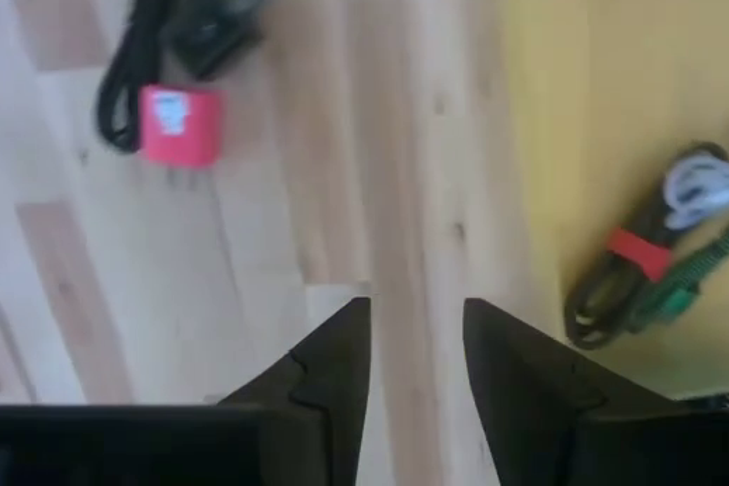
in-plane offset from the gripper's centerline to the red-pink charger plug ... left by 10.9 cm / up by 3.3 cm
